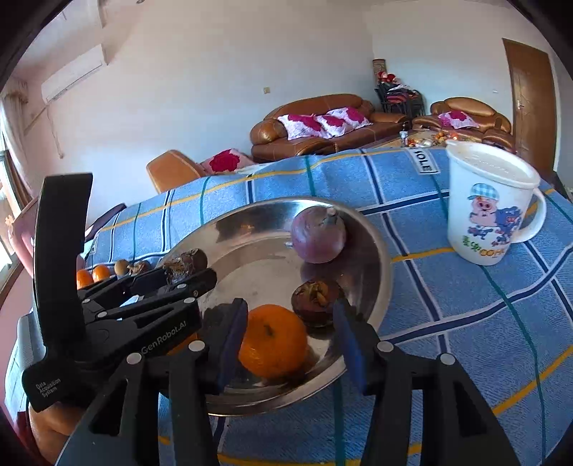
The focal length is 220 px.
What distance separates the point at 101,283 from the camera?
0.14 m

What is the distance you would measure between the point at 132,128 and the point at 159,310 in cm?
252.9

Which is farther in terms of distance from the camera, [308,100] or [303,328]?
[308,100]

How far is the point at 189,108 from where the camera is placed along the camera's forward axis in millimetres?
1884

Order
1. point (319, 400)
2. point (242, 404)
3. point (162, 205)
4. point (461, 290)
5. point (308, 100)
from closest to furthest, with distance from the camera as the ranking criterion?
point (242, 404) < point (319, 400) < point (461, 290) < point (162, 205) < point (308, 100)

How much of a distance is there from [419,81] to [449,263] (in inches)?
166.83

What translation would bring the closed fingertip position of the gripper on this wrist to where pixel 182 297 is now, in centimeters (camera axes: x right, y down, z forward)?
(-7.1, -0.3, 0.0)

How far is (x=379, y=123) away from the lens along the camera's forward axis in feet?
8.11

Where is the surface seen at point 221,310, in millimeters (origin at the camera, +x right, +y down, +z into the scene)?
(-64, 60, 196)

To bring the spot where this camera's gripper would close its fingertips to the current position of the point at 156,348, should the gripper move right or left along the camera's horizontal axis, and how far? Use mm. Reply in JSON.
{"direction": "left", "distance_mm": 67}

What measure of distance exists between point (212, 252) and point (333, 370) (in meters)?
0.21

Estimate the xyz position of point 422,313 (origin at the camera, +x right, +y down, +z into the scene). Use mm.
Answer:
(100, 50, 137)

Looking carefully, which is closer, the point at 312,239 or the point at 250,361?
the point at 250,361

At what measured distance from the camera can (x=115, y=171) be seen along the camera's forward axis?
1699 mm

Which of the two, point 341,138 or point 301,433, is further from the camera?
point 341,138

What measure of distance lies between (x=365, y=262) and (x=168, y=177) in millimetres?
1289

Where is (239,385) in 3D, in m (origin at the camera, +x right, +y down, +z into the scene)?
(-0.033, 0.094, 0.126)

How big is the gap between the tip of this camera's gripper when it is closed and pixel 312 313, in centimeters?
2.7

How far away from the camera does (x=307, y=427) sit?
0.327ft

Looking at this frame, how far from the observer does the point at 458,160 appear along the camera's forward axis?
0.412 feet

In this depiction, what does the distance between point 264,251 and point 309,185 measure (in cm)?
9.6

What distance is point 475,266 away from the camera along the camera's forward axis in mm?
153

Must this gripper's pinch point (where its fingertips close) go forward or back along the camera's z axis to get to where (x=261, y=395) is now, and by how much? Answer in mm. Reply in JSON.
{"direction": "back", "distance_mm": 21}

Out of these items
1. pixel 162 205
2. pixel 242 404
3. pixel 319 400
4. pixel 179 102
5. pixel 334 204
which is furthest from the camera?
pixel 179 102

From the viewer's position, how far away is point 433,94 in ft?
7.96

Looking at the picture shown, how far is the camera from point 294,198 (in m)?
0.25

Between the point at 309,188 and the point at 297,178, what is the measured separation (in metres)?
0.03
